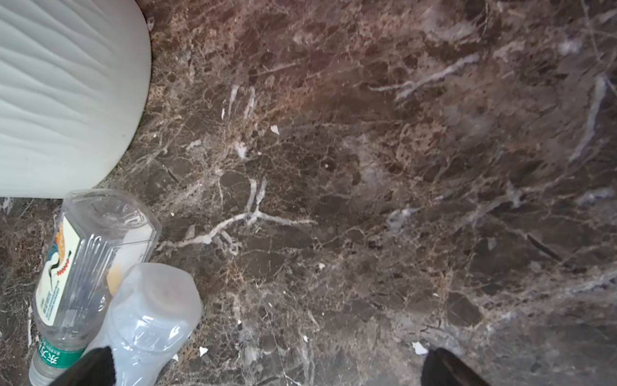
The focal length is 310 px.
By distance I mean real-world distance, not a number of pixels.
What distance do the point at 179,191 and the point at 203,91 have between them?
0.082 metres

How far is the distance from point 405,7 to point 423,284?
0.161 metres

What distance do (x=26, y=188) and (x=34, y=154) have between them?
47 mm

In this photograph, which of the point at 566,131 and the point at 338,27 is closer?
the point at 566,131

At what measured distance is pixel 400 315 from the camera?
0.191m

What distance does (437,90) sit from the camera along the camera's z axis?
19.8cm

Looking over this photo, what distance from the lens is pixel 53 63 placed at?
188mm

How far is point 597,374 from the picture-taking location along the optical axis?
0.538ft

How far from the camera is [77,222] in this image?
188mm

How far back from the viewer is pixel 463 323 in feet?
0.595

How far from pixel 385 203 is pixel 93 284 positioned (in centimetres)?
20.0

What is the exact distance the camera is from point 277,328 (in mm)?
212

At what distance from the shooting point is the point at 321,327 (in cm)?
20.3

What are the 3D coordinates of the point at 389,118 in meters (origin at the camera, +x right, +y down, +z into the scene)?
(0.049, -0.044, 0.204)

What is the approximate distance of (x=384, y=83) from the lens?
0.207 metres

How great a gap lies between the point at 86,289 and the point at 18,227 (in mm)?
217

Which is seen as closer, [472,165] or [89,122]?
[472,165]

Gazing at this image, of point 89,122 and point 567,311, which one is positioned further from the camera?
point 89,122

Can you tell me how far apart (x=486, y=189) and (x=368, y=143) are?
68 mm

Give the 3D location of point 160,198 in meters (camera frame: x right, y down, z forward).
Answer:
(-0.129, 0.005, 0.255)

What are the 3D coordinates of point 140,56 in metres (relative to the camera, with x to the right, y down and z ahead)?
(-0.151, -0.114, 0.259)
